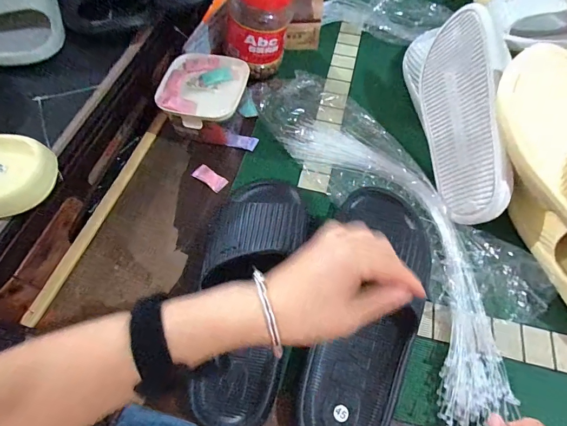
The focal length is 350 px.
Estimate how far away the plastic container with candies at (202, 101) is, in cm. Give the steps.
Endpoints: (218, 55), (184, 135)
Physical size ≈ 12.1 cm
Size in pixels = √((218 − 184)² + (135 − 55)²) = 87 px
Distance from the camera = focal length × physical size / size in pixels = 350 × 12.1 / 87 = 48.7 cm
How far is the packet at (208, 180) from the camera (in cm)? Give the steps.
Endpoints: (196, 169), (223, 188)
Physical size ≈ 4.4 cm
Size in pixels = √((223 − 196)² + (188 − 169)²) = 33 px
Distance from the camera = focal length × physical size / size in pixels = 350 × 4.4 / 33 = 46.7 cm
